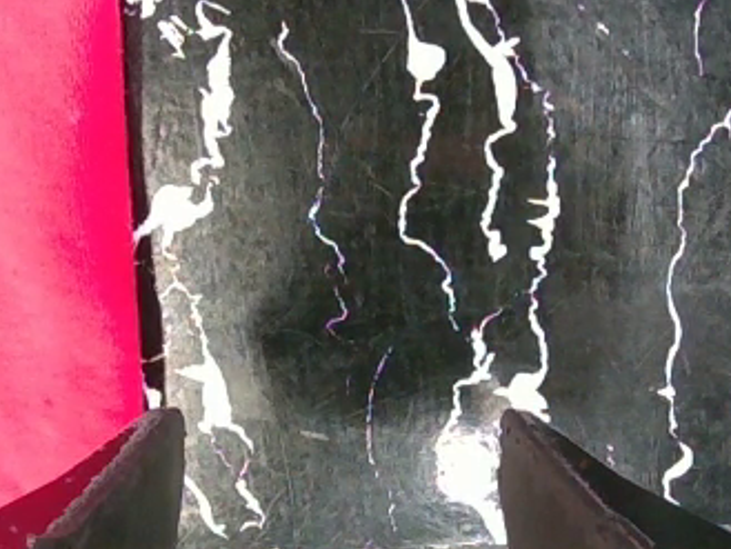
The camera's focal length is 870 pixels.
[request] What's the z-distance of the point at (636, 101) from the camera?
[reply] The point at (636, 101) appears at a camera distance of 16.6 centimetres.
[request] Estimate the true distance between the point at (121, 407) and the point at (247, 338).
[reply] Going straight from the point at (121, 407) to the point at (247, 338) covers 3.1 centimetres.
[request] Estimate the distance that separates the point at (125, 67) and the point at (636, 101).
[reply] Straight-line distance, the point at (125, 67) to the point at (636, 101): 9.7 centimetres.
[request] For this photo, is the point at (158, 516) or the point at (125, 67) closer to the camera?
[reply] Of the two, the point at (158, 516) and the point at (125, 67), the one nearest the camera is the point at (158, 516).
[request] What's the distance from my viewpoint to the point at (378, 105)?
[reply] The point at (378, 105) appears at a camera distance of 16.8 centimetres.
